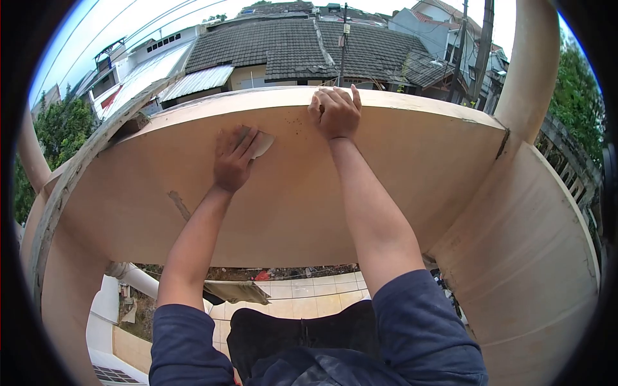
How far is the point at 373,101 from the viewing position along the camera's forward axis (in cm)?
43.1

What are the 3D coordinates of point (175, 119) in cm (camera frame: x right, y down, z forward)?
(-36.6, -19.3, 39.2)

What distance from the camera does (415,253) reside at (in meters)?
0.243

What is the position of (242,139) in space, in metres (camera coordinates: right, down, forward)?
(-0.168, -0.123, 0.420)

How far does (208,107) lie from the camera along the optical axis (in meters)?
0.419

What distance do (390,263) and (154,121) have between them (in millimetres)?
664

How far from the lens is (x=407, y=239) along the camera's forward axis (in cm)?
25.1

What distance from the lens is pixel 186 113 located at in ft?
1.352

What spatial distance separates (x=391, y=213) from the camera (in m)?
0.281

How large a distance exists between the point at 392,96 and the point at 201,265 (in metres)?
0.618

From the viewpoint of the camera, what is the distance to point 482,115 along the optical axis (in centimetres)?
50.5

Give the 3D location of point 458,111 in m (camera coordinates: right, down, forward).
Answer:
(0.467, -0.269, 0.479)

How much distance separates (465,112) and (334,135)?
19.83 inches

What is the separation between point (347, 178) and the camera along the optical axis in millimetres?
360

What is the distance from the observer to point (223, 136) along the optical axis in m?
0.413
